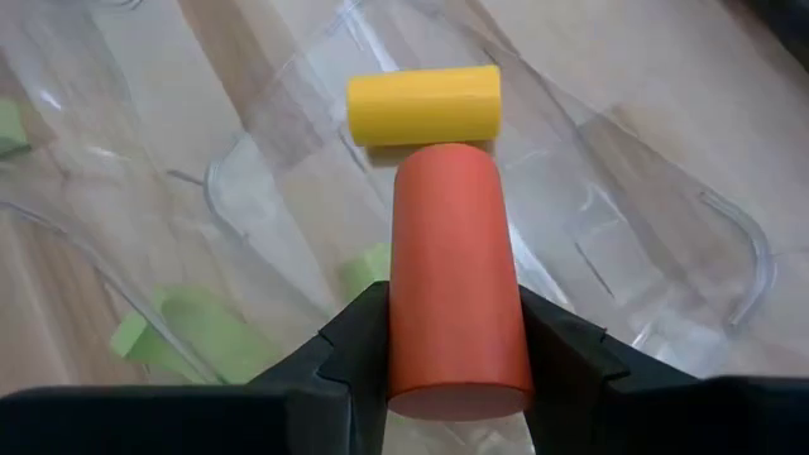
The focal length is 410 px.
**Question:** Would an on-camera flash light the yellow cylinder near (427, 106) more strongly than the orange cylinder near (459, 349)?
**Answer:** no

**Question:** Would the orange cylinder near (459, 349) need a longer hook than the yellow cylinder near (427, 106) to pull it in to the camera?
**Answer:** no

